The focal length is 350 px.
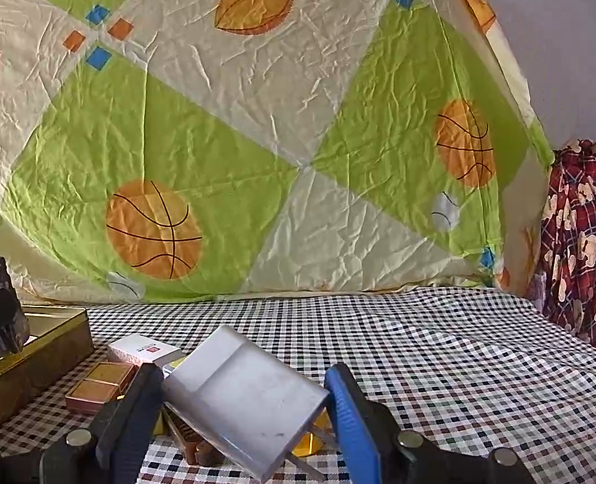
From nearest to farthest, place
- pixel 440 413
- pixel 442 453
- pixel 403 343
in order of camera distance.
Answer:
pixel 442 453 → pixel 440 413 → pixel 403 343

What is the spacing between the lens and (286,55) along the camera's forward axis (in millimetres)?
499

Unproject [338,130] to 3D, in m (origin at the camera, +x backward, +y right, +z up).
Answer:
(-0.521, 0.068, 0.175)

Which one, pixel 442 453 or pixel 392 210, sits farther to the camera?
pixel 392 210

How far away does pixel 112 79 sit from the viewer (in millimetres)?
455

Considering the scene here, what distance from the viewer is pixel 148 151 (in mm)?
478

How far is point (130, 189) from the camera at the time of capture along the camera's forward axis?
18.88 inches

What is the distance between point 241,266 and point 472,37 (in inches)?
25.50

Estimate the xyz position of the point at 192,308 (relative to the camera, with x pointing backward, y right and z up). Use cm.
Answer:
(-50.8, -16.2, -10.3)

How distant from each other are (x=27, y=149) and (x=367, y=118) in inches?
22.38

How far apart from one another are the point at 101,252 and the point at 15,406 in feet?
1.058

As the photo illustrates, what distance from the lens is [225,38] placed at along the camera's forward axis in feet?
1.576

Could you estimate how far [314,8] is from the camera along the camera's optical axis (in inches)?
19.64

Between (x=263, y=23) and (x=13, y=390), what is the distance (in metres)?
0.601

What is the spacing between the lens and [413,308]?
1.561 ft

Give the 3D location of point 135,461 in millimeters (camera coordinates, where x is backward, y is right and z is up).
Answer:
(-70, -41, -58)

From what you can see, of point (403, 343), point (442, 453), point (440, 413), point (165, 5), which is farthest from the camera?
point (165, 5)

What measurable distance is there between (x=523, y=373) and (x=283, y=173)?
0.415 m

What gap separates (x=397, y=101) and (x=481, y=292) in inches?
13.12

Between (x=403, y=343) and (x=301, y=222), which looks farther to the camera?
(x=301, y=222)

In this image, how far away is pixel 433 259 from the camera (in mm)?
559

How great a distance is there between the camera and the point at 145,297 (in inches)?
20.61

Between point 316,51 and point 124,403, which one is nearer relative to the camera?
point 124,403
